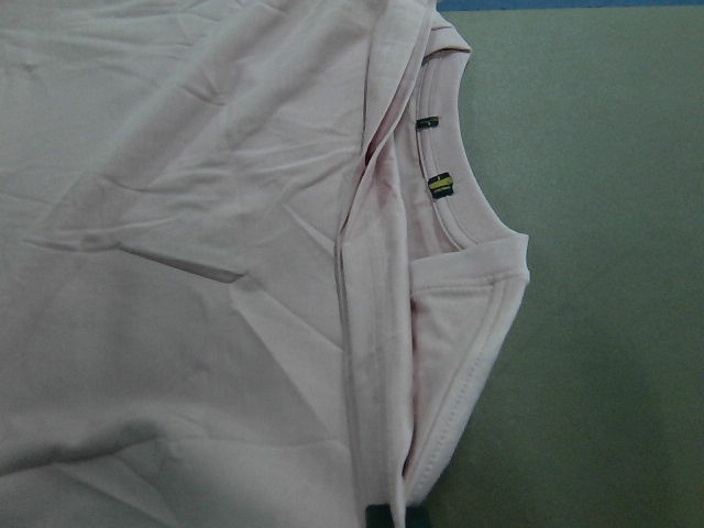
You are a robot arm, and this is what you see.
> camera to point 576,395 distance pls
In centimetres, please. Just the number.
24.1
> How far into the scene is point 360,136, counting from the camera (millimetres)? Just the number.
295
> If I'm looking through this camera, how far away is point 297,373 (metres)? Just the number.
0.246
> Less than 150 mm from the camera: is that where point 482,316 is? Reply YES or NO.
NO
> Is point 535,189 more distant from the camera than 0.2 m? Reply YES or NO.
YES
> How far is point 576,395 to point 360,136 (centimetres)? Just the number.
17.8
